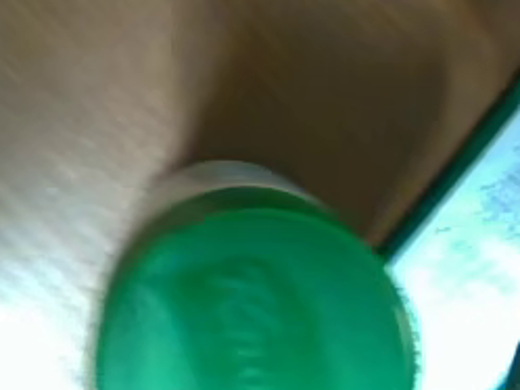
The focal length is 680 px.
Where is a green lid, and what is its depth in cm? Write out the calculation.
Position in the image: (257, 357)
Endpoints: (97, 355), (414, 355)
Size in pixels = 414 - 97 = 317 px
Physical size: about 6.5 cm
Distance from the camera = focal length * physical size / size in pixels = 680 * 6.5 / 317 = 13.9 cm
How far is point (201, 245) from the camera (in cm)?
13.8
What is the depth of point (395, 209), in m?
0.212
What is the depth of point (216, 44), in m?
0.207
